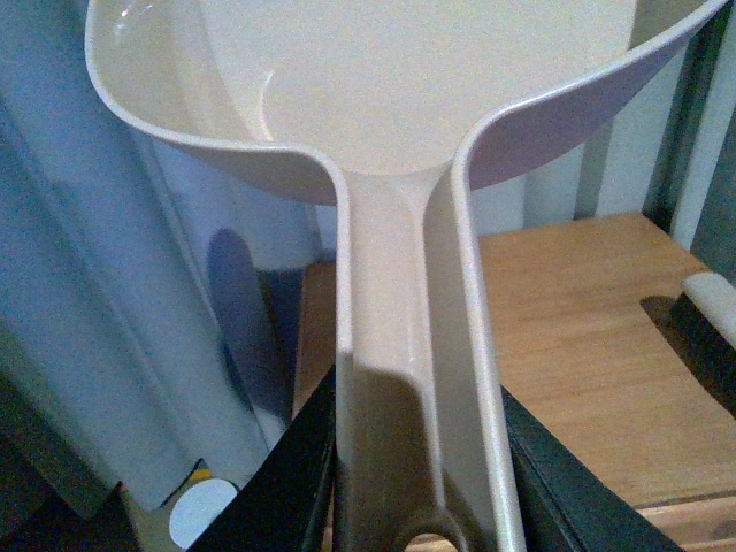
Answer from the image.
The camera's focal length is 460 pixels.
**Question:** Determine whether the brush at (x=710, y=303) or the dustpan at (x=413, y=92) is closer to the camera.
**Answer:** The dustpan.

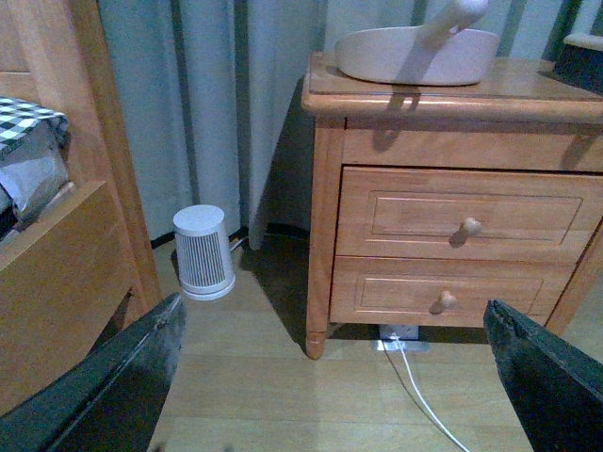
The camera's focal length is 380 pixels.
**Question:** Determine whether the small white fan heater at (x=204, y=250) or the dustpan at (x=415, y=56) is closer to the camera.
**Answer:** The dustpan.

